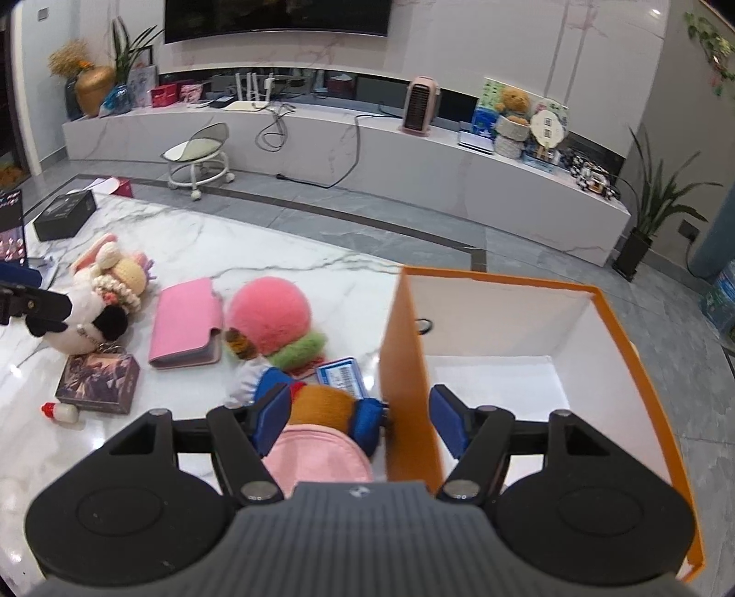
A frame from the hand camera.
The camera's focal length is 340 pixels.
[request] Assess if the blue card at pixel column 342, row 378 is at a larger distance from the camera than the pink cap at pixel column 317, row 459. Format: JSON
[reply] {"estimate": true}
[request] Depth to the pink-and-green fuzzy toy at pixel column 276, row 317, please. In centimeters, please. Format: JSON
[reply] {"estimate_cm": 29.1}
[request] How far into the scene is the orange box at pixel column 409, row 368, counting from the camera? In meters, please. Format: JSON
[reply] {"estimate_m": 0.226}
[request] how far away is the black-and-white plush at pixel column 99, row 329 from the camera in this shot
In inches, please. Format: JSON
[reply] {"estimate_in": 10.6}
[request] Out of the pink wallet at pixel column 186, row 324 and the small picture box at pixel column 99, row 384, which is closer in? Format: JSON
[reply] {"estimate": "small picture box"}
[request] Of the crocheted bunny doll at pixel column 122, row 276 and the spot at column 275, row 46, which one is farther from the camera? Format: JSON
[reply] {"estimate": "spot at column 275, row 46"}
